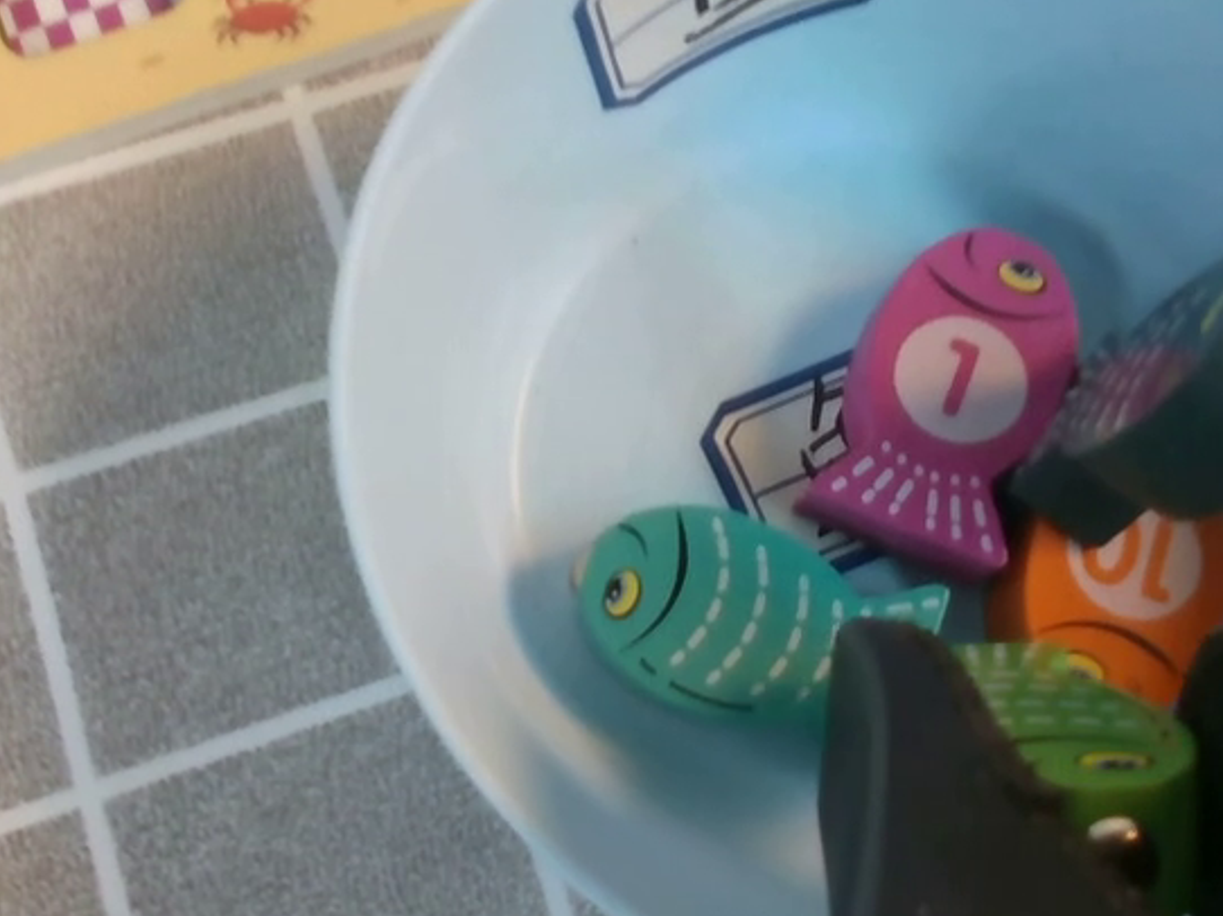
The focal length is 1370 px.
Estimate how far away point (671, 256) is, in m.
0.173
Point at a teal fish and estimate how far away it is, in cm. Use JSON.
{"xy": [732, 608], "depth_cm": 14.7}
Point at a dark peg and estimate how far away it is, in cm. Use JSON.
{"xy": [1172, 416], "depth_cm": 12.3}
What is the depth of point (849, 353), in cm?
17.0
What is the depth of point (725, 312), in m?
0.172
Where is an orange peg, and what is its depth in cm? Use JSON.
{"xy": [1115, 587], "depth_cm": 15.0}
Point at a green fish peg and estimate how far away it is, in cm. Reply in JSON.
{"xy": [1081, 732], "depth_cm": 11.3}
